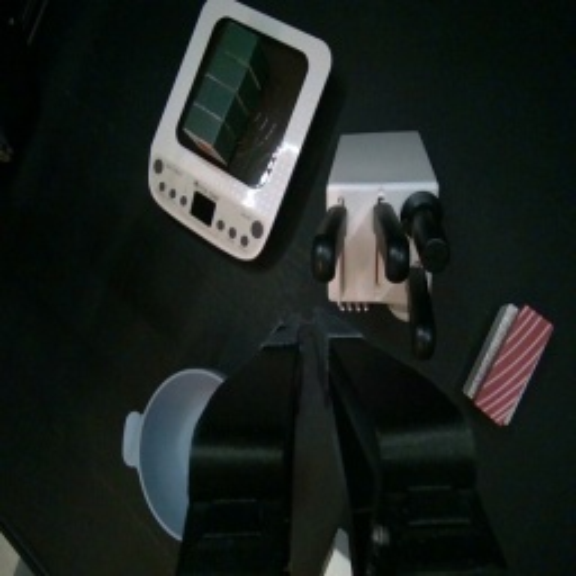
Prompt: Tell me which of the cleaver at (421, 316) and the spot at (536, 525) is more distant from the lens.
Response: The spot at (536, 525).

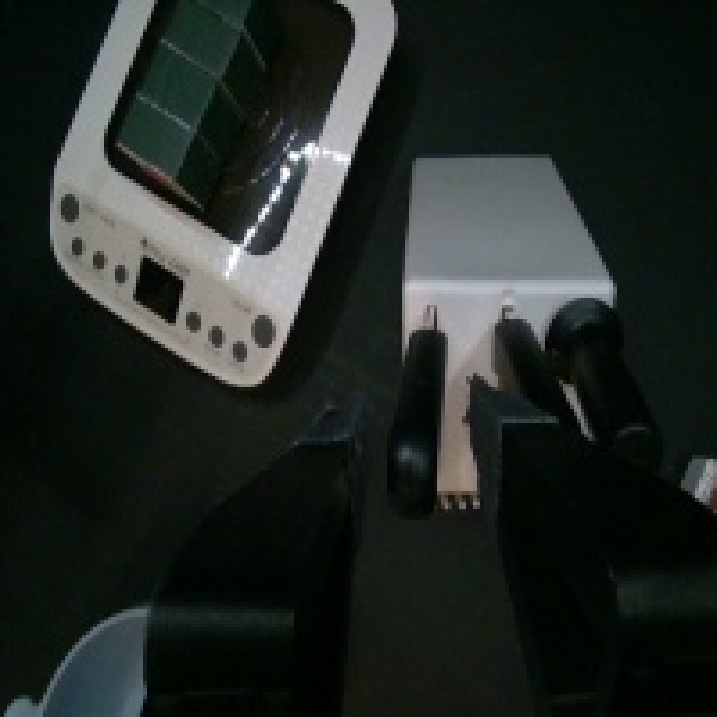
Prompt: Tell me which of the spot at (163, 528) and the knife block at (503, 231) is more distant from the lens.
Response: The spot at (163, 528).

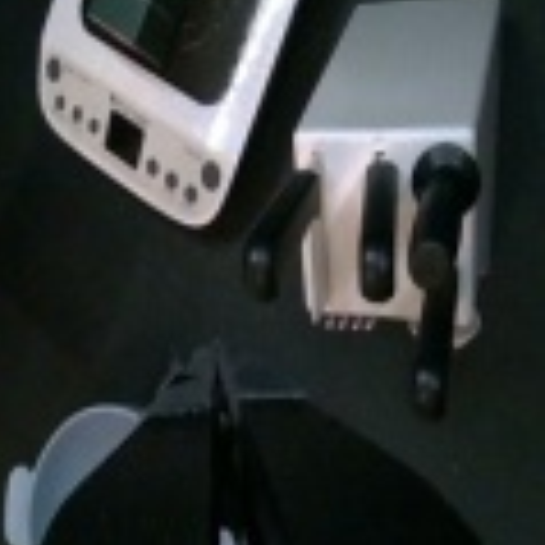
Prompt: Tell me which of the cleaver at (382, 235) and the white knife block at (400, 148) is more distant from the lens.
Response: The white knife block.

